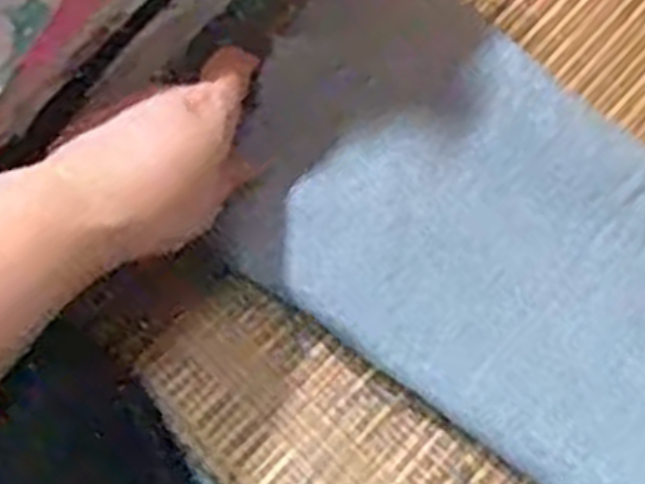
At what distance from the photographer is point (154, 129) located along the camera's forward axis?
0.467m

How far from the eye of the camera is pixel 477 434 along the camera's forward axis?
1.641 ft

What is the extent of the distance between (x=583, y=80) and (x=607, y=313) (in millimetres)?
140

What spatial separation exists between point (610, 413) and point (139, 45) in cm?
27.3

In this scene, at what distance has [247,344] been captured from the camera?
20.67 inches

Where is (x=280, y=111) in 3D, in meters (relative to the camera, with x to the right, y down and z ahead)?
(-0.018, -0.063, 0.545)

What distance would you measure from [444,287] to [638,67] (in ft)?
0.581

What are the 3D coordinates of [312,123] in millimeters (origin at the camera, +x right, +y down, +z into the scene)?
(-3, -57, 545)

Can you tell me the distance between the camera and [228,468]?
19.60 inches

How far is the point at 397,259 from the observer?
522 millimetres

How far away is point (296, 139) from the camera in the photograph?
1.777 feet

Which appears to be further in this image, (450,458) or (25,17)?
(450,458)

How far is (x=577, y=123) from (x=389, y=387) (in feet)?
0.534

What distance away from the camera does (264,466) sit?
1.645ft

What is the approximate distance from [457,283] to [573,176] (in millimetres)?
81

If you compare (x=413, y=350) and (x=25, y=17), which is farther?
(x=413, y=350)

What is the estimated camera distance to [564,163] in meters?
0.537

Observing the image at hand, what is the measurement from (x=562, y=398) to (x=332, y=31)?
0.719 feet

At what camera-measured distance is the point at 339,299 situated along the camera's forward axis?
0.515 m

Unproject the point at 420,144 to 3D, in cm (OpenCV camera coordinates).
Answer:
(5.0, -4.8, 54.4)
